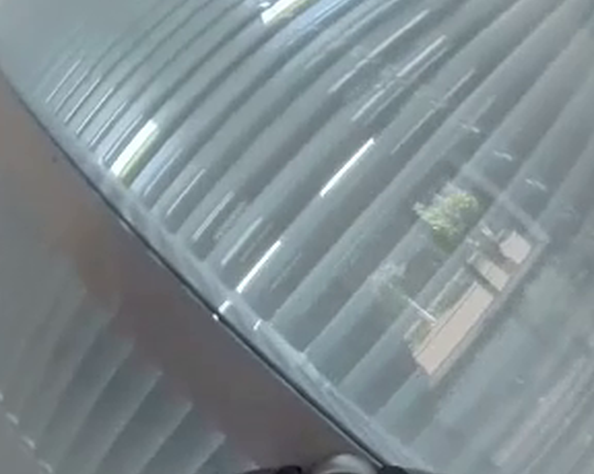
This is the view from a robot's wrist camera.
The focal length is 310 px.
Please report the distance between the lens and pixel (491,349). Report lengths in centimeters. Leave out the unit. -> 11.6
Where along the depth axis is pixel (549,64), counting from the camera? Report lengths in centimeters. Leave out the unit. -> 15.3
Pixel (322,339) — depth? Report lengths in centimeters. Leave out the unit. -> 13.2
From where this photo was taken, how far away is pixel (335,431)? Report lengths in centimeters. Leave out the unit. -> 10.1
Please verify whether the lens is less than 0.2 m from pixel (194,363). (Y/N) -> Y
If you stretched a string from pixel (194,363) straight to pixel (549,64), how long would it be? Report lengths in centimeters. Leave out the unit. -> 24.9
